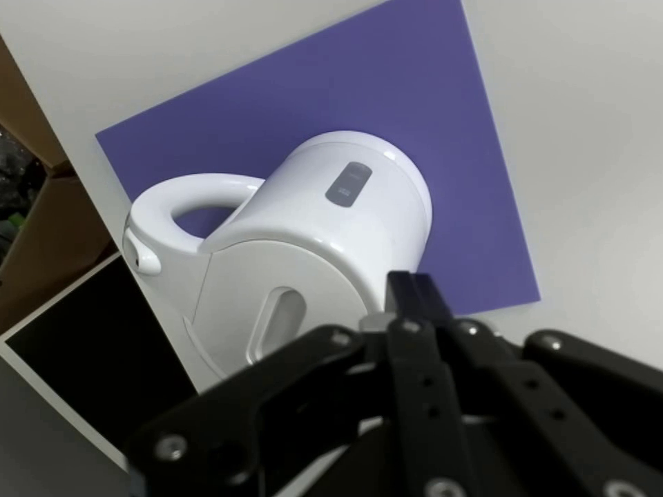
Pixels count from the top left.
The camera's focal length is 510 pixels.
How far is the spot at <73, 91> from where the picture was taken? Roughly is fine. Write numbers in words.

Eighteen inches

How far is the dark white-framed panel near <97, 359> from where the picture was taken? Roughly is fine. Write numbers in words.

Forty-three inches

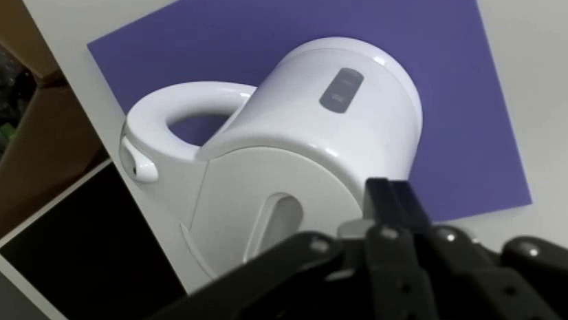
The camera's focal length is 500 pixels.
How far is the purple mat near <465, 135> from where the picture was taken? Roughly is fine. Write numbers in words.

Sixteen inches

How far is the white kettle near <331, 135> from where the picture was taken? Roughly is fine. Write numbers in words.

Ten inches

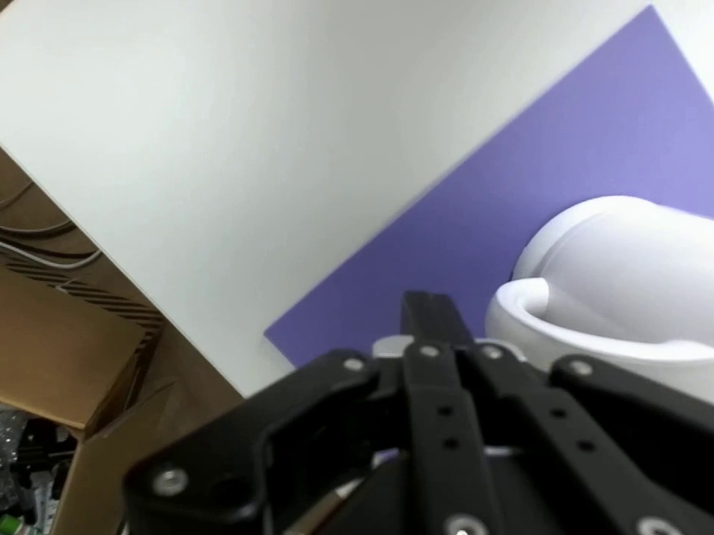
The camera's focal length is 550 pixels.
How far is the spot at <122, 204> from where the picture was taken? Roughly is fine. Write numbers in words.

Fourteen inches

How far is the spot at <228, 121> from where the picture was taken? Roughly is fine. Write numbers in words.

Fourteen inches

